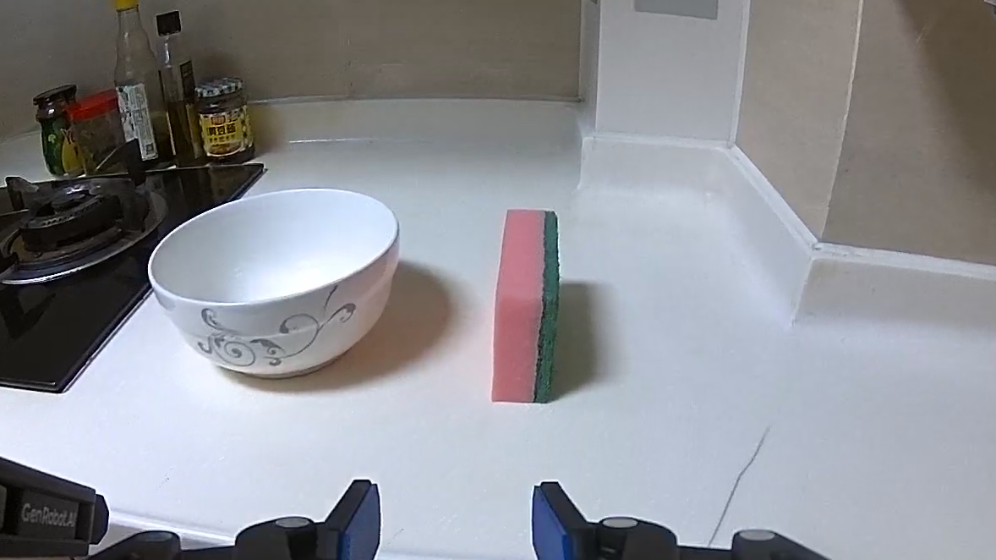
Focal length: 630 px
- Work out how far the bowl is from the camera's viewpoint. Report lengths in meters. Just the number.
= 0.450
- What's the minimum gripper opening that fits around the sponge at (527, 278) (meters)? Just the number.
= 0.032
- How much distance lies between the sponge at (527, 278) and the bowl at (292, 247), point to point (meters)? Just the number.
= 0.198
